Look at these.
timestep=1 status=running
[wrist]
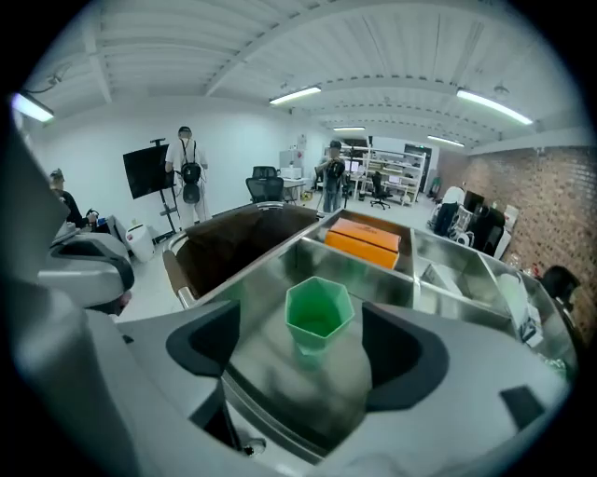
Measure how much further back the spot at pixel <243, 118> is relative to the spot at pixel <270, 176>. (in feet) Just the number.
2.8
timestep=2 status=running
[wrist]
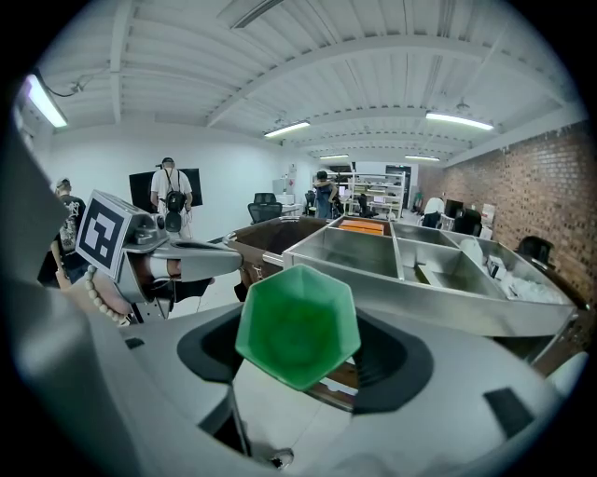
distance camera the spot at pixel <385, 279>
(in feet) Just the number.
0.6
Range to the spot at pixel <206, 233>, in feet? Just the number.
9.4
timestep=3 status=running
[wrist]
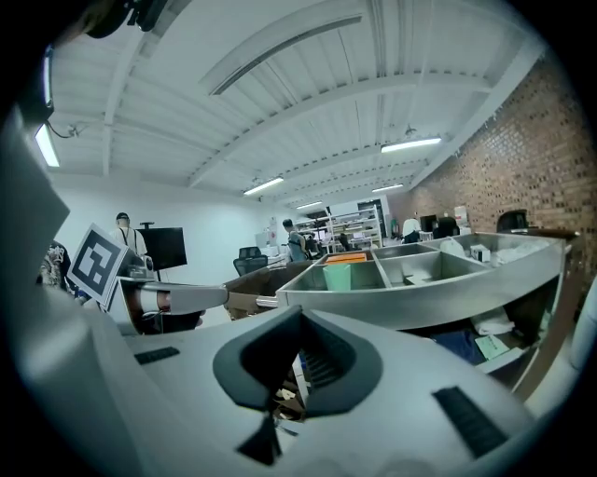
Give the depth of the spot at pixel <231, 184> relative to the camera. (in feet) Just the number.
11.5
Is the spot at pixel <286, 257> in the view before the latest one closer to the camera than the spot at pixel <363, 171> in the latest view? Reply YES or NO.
YES
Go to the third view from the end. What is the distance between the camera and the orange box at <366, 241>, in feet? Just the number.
0.9
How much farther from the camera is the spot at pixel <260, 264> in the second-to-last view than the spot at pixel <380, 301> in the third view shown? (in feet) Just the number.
0.5
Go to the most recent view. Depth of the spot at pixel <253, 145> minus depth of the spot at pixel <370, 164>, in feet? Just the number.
-3.6
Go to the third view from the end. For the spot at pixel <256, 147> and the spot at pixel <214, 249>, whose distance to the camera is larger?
spot at pixel <256, 147>
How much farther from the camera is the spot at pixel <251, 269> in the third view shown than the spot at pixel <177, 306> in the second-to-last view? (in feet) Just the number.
2.6
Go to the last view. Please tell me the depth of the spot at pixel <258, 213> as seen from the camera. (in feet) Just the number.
15.1
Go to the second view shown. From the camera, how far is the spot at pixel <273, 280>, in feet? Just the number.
0.3
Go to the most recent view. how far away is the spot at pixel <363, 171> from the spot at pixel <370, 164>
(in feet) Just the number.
1.5
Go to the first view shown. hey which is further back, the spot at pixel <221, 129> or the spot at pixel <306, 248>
spot at pixel <221, 129>
